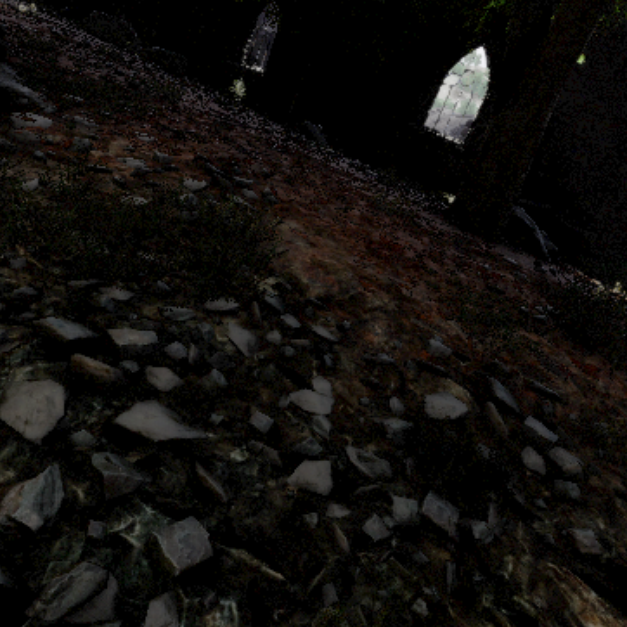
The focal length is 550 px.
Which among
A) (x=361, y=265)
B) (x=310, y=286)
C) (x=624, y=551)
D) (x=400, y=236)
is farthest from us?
(x=400, y=236)

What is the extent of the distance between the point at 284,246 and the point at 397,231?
3.91ft

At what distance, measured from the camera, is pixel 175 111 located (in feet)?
16.0

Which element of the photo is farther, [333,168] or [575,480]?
[333,168]

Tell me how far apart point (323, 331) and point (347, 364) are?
0.22 metres

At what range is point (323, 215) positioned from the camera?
3786 millimetres

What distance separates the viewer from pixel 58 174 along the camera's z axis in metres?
3.11

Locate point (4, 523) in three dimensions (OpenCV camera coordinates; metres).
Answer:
(-0.74, 0.50, 1.33)

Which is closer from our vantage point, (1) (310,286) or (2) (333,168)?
(1) (310,286)

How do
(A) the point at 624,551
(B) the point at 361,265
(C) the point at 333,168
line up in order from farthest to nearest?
(C) the point at 333,168 → (B) the point at 361,265 → (A) the point at 624,551

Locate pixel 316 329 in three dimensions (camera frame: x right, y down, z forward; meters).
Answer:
(0.01, 0.07, 2.52)

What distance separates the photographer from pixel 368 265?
10.7 feet

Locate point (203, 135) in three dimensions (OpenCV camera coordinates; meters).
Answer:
(-0.87, -1.42, 4.37)

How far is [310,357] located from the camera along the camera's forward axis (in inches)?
93.1

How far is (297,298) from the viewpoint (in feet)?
8.97

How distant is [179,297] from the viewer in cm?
243

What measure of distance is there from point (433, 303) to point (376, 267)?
0.41 m

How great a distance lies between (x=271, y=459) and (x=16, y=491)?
732 mm

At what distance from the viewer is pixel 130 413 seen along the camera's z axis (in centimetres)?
174

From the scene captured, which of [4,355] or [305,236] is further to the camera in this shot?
[305,236]

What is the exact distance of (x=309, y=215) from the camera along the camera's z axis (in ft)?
12.2

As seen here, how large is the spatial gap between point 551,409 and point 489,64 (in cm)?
1620

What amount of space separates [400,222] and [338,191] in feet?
1.88
